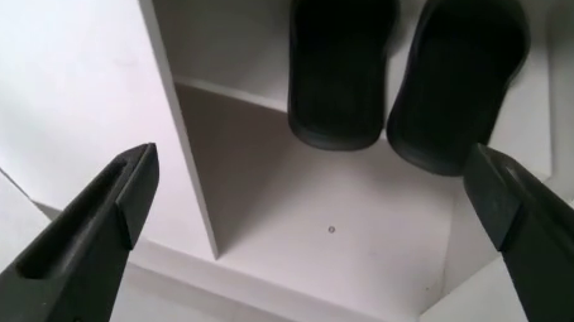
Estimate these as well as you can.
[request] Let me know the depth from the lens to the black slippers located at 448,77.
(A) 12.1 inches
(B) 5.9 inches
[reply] (A)
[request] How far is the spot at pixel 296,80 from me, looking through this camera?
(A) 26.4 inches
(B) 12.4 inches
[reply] (B)
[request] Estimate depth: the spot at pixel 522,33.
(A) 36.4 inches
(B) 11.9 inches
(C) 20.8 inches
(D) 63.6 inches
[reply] (B)
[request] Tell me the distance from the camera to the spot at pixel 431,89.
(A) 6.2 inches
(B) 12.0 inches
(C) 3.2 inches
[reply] (B)
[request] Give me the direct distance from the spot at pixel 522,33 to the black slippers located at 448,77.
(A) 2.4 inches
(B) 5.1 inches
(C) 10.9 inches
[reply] (A)
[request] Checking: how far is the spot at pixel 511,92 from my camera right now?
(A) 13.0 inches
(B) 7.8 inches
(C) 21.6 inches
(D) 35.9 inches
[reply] (A)
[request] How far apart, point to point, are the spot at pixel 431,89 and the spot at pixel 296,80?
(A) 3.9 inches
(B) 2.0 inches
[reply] (A)
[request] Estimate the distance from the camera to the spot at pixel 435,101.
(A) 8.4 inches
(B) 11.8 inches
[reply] (B)
